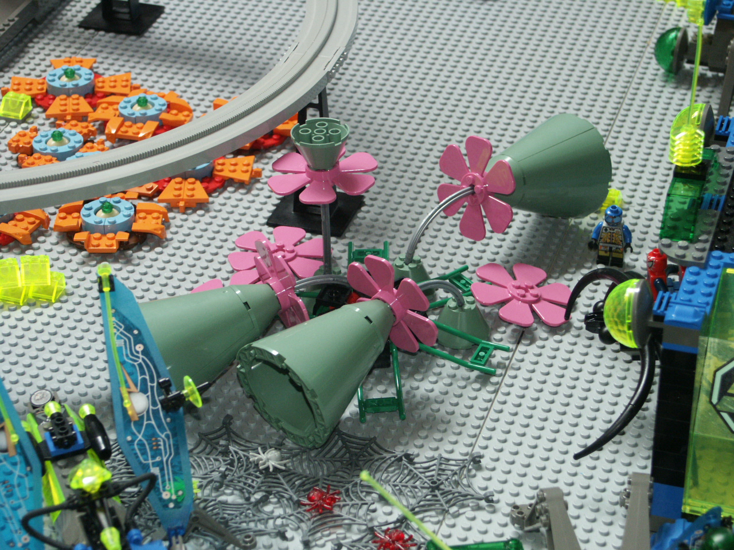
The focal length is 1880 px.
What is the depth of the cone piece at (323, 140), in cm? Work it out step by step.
Edge pixels: (291, 134), (348, 134)
Physical size ≈ 3.2 cm
Size in pixels = 348 - 291 = 57 px
Distance = focal length · physical size / size in pixels = 1880 · 3.2 / 57 = 105.5 cm
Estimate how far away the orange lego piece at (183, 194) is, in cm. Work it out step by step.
Edge pixels: (157, 198), (208, 198)
Physical size ≈ 3.2 cm
Size in pixels = 208 - 157 = 51 px
Distance = focal length · physical size / size in pixels = 1880 · 3.2 / 51 = 118.0 cm
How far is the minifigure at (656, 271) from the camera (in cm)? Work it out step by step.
Edge pixels: (655, 248), (655, 300)
Physical size ≈ 2.7 cm
Size in pixels = 300 - 248 = 52 px
Distance = focal length · physical size / size in pixels = 1880 · 2.7 / 52 = 97.6 cm
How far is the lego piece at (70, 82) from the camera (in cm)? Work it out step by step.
Edge pixels: (46, 79), (94, 78)
Physical size ≈ 3.3 cm
Size in pixels = √((94 - 46)² + (79 - 78)²) = 48 px
Distance = focal length · physical size / size in pixels = 1880 · 3.3 / 48 = 129.2 cm
